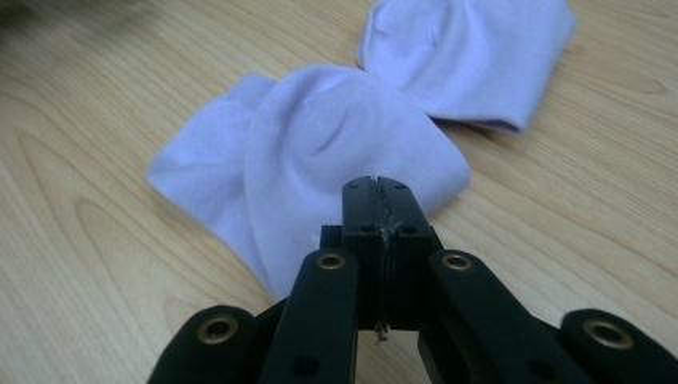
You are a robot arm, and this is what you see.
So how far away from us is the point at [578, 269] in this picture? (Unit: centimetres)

12.7 cm

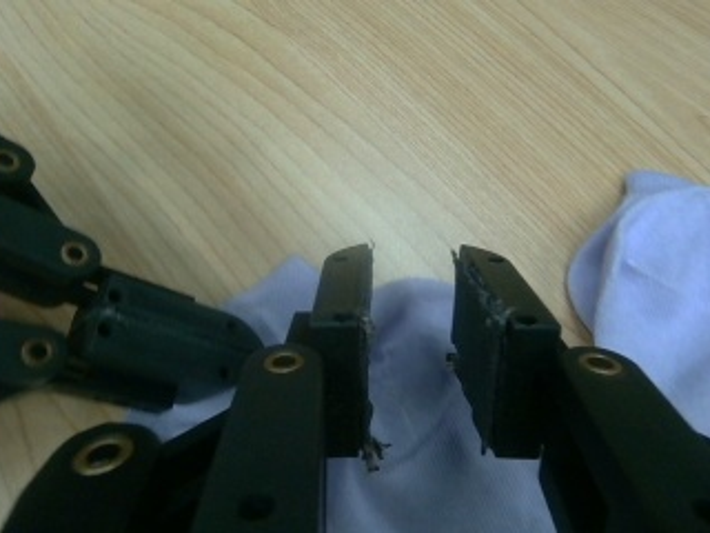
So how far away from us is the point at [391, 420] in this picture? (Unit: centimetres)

11.9 cm

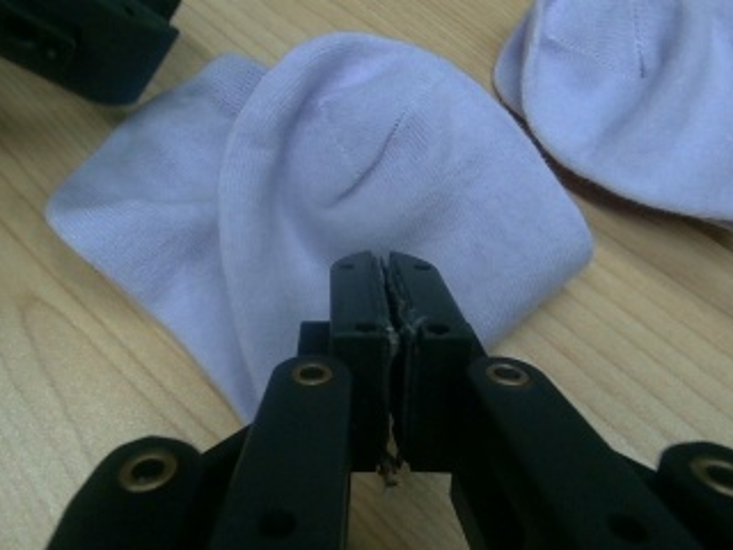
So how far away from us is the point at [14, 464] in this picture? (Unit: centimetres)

9.4 cm

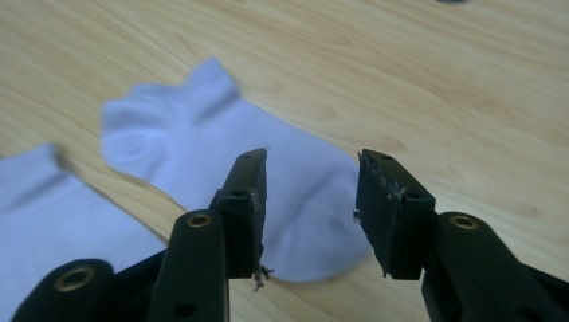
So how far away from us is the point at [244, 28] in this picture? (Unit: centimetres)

23.1 cm

